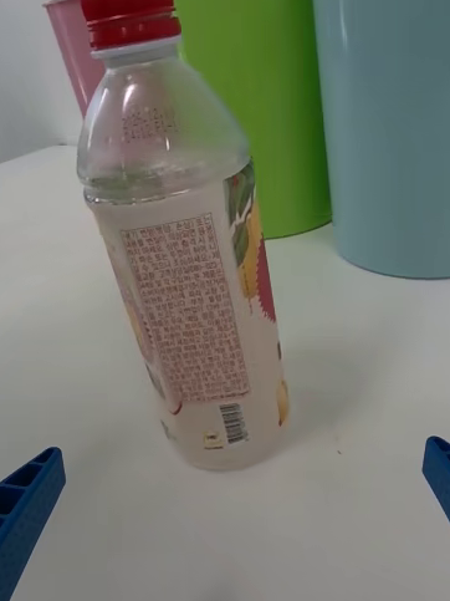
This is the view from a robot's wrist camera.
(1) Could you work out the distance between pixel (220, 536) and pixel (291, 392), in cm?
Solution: 9.4
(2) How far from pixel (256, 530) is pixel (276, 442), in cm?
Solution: 4.7
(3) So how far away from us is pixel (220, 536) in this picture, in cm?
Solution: 20.6
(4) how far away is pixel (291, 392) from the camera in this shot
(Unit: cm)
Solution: 27.6
